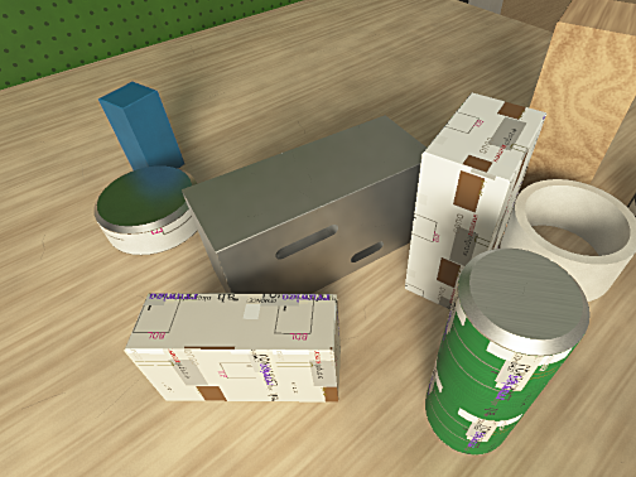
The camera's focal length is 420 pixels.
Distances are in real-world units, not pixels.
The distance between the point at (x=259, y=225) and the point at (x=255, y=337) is 70 mm.
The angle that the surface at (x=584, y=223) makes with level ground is 90 degrees.
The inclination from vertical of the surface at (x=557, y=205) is 0 degrees.
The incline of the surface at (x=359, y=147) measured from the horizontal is 0 degrees.
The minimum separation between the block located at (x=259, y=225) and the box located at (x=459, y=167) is 11 mm.
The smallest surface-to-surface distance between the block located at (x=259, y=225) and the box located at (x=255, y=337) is 16 mm.
